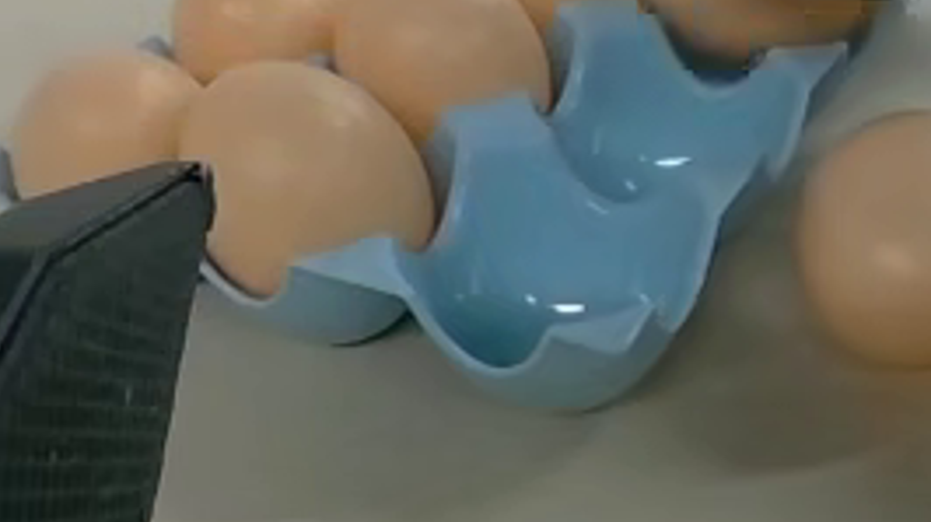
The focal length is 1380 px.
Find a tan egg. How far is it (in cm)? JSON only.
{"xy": [918, 204], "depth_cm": 21.8}
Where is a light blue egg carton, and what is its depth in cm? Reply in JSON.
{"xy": [554, 285], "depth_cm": 22.8}
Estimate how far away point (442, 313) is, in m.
0.216
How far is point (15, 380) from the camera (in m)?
0.069
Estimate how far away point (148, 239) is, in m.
0.090
